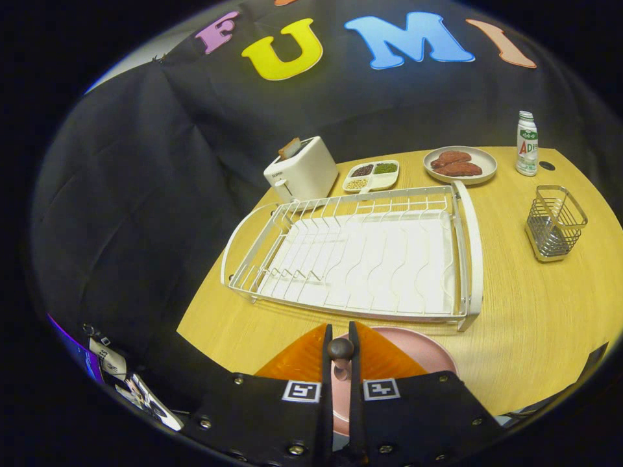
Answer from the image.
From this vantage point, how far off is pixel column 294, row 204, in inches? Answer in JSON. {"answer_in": 19.4}
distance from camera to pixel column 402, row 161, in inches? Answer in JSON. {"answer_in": 23.2}
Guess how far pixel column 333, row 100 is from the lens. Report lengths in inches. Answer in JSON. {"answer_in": 22.6}
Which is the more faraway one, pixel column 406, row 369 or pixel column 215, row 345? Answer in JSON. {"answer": "pixel column 215, row 345"}
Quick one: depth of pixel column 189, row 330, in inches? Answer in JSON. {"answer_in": 17.1}
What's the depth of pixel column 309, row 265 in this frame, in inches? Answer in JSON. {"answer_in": 16.0}
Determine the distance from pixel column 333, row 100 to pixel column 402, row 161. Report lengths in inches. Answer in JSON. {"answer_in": 13.2}
